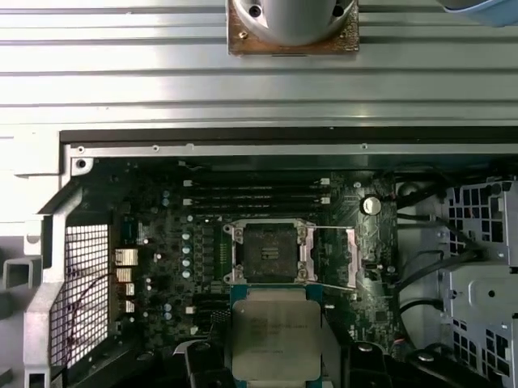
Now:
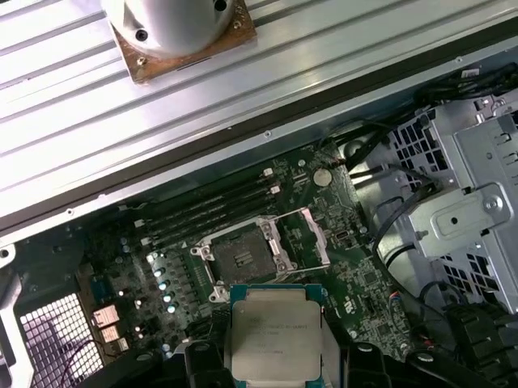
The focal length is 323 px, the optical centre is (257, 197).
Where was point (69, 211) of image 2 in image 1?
[155, 147]
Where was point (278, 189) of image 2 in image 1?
[328, 201]
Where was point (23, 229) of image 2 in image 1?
[108, 149]
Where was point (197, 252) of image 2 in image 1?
[229, 230]
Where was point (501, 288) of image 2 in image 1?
[512, 375]
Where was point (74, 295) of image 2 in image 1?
[106, 226]
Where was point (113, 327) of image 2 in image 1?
[129, 270]
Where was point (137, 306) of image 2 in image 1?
[156, 259]
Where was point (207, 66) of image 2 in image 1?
[301, 62]
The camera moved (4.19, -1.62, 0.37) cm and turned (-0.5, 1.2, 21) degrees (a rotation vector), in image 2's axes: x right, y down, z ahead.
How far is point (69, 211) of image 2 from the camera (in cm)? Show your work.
In image 1: (155, 147)
Lens distortion: small
With the camera's turn undone = (155, 147) rotated by (0.5, -1.2, -21) degrees = (136, 185)
Parallax in x = 136 - 69 = 67 px
Pixels from centre = 136 - 257 = -121 px
Depth = (focal length × move right - pixels from centre × move ahead) / parallax = (323 × 4.19 - (-121) × 0.37) / 67 = (1353.37 - (-44.77)) / 67 = 1398.14 / 67 = 20.9 cm
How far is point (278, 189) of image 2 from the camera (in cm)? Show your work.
In image 1: (328, 201)
Lens distortion: small
With the camera's turn undone = (328, 201) rotated by (0.5, -1.2, -21) degrees = (317, 174)
Parallax in x = 317 - 278 = 39 px
Pixels from centre = 317 - 257 = 60 px
Depth = (focal length × move right - pixels from centre × move ahead) / parallax = (323 × 4.19 - 60 × 0.37) / 39 = (1353.37 - 22.2) / 39 = 1331.17 / 39 = 34.1 cm
